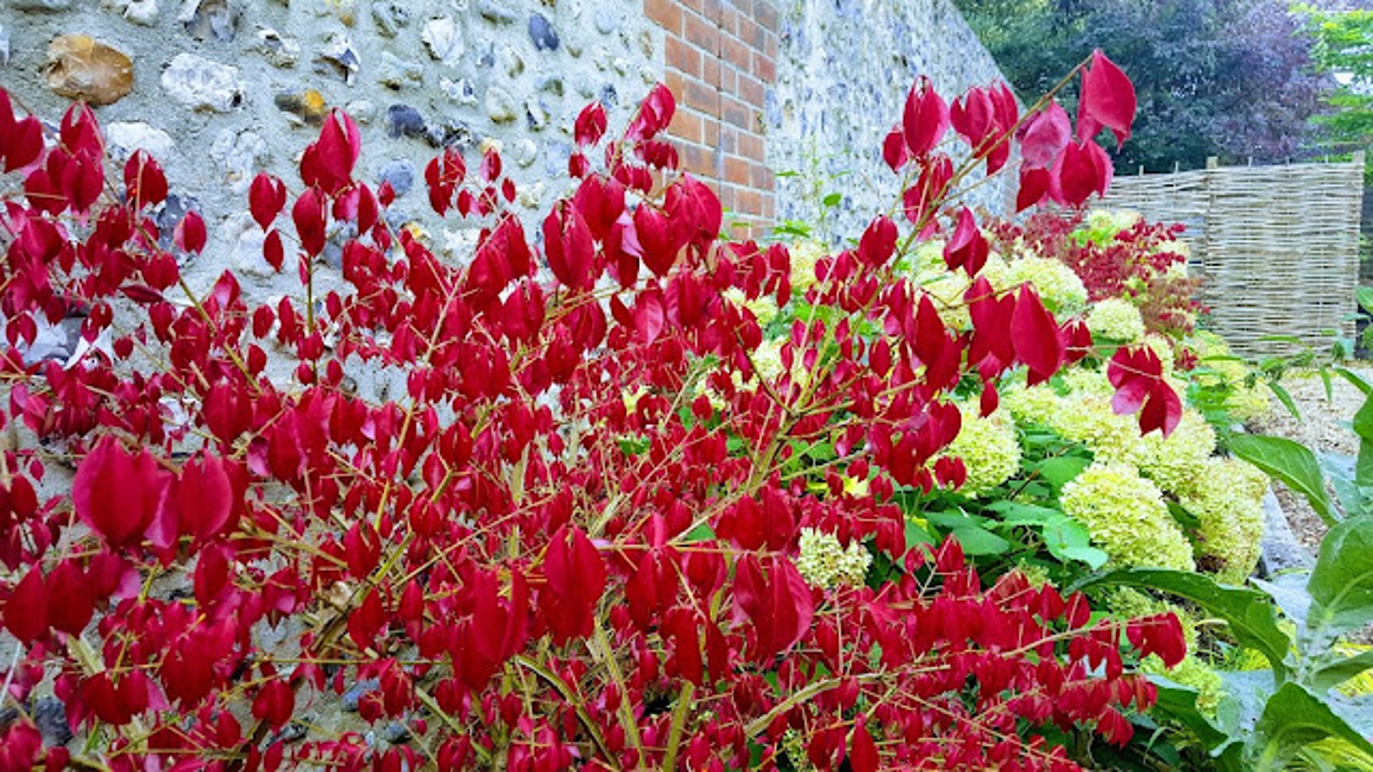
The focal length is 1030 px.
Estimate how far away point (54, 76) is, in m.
1.599
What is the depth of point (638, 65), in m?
2.665
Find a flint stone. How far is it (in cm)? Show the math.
Location: (89, 69)
Edges: (48, 54), (131, 84)
Span in the image = √((131 − 48)² + (84 − 54)²) = 88 px
Real span ≈ 14.0 cm
Depth = focal length × real span ÷ span in the image = 1030 × 14.0 ÷ 88 = 163.9 cm
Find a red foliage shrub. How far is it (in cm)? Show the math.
Location: (1116, 264)
Edges: (990, 221), (1204, 309)
Span in the image = √((1204 − 990)² + (309 − 221)²) = 231 px
Real span ≈ 101.2 cm
Depth = focal length × real span ÷ span in the image = 1030 × 101.2 ÷ 231 = 451.2 cm
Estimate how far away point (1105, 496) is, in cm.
196.6
